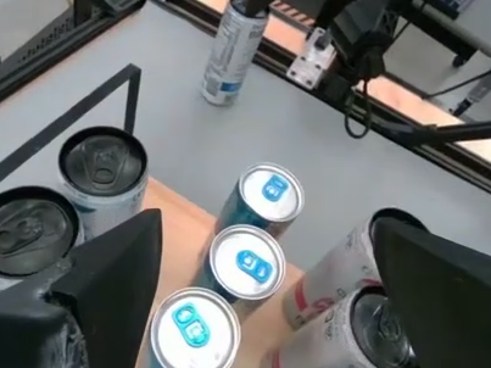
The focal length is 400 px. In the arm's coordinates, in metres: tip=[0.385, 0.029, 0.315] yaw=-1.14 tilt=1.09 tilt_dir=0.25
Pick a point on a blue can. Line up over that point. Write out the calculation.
Blue can: pixel (266, 201)
Going straight down, the gripper lands at: (165, 365)
Offset right in the image ≈ 0.062 m
Offset up in the image ≈ 0.114 m
Image right, in the arm's axes = (cos(yaw), sin(yaw)) = (cos(-1.14), sin(-1.14)) = (0.418, -0.909)
Image up, in the arm's axes = (-sin(yaw), cos(yaw)) = (0.909, 0.418)
Move = offset right × image right + offset up × image up = 0.062 × (0.418, -0.909) + 0.114 × (0.909, 0.418) = (0.130, -0.009) m
Target = tip + move = (0.385, 0.029) + (0.130, -0.009) = (0.515, 0.020) m
Distance to move = √(0.130² + (-0.009)²) = 0.130 m
Lined up before the move (within 0.02 m)? 0.130 ≥ 0.02, so no
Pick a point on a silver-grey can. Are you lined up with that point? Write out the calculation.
Silver-grey can: pixel (241, 29)
Going straight down, the gripper lands at: (165, 365)
Offset right in the image ≈ 0.057 m
Offset up in the image ≈ 0.389 m
Image right, in the arm's axes = (cos(yaw), sin(yaw)) = (cos(-1.14), sin(-1.14)) = (0.418, -0.909)
Image up, in the arm's axes = (-sin(yaw), cos(yaw)) = (0.909, 0.418)
Move = offset right × image right + offset up × image up = 0.057 × (0.418, -0.909) + 0.389 × (0.909, 0.418) = (0.377, 0.111) m
Target = tip + move = (0.385, 0.029) + (0.377, 0.111) = (0.762, 0.140) m
Distance to move = √(0.377² + 0.111²) = 0.393 m
Lined up (within 0.02 m)? 0.393 ≥ 0.02, so no
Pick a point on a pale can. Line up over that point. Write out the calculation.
Pale can: pixel (344, 271)
Going straight down, the gripper lands at: (165, 365)
Offset right in the image ≈ 0.132 m
Offset up in the image ≈ 0.078 m
Image right, in the arm's axes = (cos(yaw), sin(yaw)) = (cos(-1.14), sin(-1.14)) = (0.418, -0.909)
Image up, in the arm's axes = (-sin(yaw), cos(yaw)) = (0.909, 0.418)
Move = offset right × image right + offset up × image up = 0.132 × (0.418, -0.909) + 0.078 × (0.909, 0.418) = (0.126, -0.087) m
Target = tip + move = (0.385, 0.029) + (0.126, -0.087) = (0.511, -0.058) m
Distance to move = √(0.126² + (-0.087)²) = 0.153 m
Lined up before the move (within 0.02 m)? 0.153 ≥ 0.02, so no
